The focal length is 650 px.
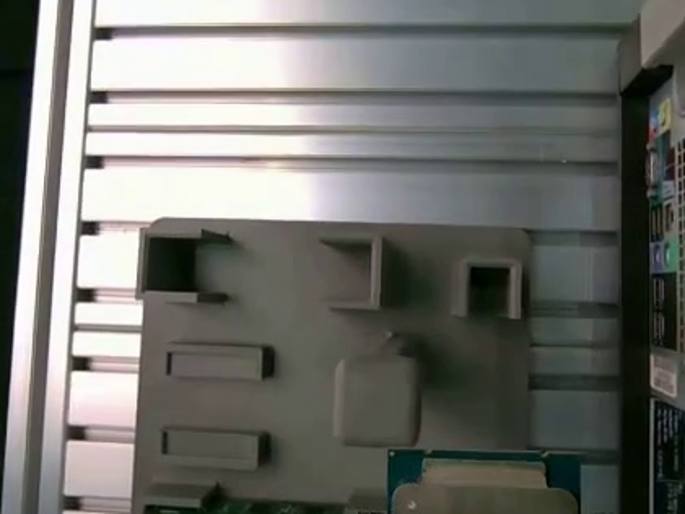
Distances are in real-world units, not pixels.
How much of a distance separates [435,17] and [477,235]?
12.9cm

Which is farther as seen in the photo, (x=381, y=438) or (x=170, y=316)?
(x=170, y=316)

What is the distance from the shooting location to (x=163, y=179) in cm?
38.7

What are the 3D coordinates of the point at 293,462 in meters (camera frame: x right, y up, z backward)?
(-0.026, -0.113, -0.359)

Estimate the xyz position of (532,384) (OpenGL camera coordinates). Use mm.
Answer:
(104, -70, -347)

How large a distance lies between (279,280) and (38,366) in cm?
15.5

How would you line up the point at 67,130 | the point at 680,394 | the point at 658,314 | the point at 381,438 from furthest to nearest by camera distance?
the point at 67,130
the point at 658,314
the point at 680,394
the point at 381,438

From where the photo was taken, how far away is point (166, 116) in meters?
0.390

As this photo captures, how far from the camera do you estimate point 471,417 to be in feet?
1.133

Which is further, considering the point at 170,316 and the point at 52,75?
the point at 52,75

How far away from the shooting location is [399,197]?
14.25 inches

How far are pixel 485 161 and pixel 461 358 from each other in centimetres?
11.0

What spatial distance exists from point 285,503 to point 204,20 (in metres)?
0.282

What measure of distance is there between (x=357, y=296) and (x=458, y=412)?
0.273 ft

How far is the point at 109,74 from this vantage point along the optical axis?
397 mm

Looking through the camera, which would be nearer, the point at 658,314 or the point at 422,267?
the point at 658,314

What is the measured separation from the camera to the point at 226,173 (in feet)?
1.246

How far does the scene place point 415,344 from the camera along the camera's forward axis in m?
0.351

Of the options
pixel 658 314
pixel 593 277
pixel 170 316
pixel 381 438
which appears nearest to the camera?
pixel 381 438

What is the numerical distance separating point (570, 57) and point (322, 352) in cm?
21.6

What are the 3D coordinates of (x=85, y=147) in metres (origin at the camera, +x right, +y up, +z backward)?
(-0.154, 0.067, -0.399)

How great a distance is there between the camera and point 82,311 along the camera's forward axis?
0.392 m

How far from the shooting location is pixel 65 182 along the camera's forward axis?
1.303ft
